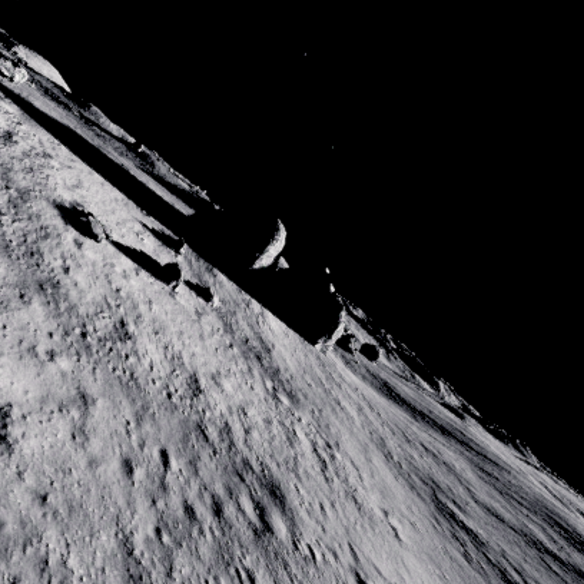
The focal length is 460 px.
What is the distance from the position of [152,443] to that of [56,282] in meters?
7.05

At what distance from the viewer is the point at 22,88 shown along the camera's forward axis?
36350 mm

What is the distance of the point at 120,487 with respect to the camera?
11388mm

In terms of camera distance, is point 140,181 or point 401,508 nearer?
point 401,508

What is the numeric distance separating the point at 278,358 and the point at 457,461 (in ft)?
111

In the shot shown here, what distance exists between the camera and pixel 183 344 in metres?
22.3

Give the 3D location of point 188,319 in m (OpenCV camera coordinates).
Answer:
(-5.42, 1.51, 25.52)

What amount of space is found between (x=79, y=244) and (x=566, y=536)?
59689 mm

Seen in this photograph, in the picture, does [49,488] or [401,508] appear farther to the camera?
[401,508]

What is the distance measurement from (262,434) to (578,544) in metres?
51.2

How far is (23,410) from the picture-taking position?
11.1 m

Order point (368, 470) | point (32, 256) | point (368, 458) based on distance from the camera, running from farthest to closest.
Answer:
point (368, 458) → point (368, 470) → point (32, 256)

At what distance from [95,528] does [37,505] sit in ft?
4.04

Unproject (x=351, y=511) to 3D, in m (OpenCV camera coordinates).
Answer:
(2.83, 10.02, 20.97)

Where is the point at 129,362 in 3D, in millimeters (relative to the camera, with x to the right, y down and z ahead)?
(-5518, 2462, 16722)

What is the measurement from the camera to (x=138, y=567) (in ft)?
32.3

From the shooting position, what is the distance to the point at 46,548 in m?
8.72

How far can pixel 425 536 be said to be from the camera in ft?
82.4

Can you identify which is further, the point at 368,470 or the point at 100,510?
the point at 368,470

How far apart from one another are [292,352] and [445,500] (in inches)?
658

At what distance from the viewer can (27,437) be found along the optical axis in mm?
10520

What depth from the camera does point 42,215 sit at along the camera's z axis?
20.4 meters

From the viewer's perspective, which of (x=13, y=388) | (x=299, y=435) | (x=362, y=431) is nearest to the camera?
(x=13, y=388)
